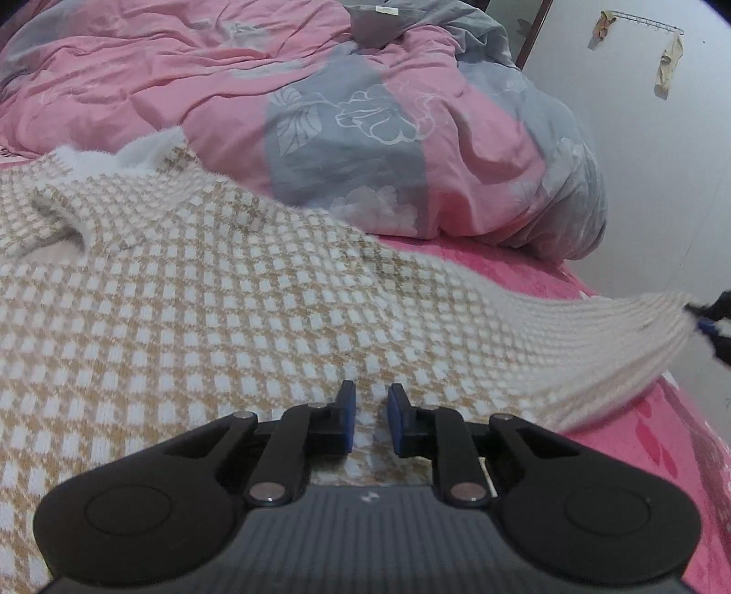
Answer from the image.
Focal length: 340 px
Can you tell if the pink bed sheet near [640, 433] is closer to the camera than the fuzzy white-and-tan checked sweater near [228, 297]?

nope

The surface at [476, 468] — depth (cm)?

6.9 centimeters

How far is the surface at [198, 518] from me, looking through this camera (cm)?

4.9 centimeters

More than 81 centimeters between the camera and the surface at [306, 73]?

nope

